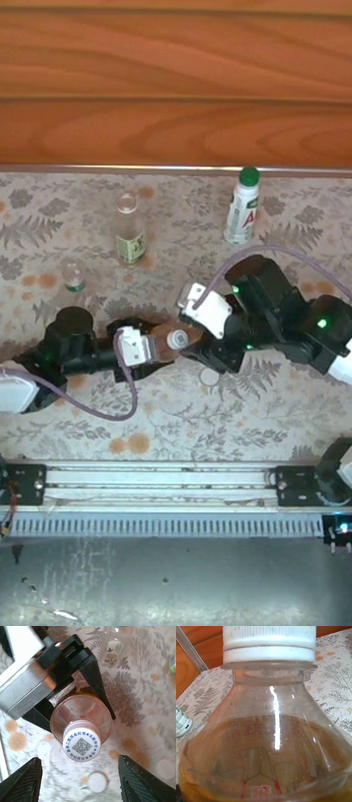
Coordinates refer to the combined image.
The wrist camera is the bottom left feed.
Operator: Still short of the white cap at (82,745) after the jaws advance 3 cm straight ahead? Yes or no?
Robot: No.
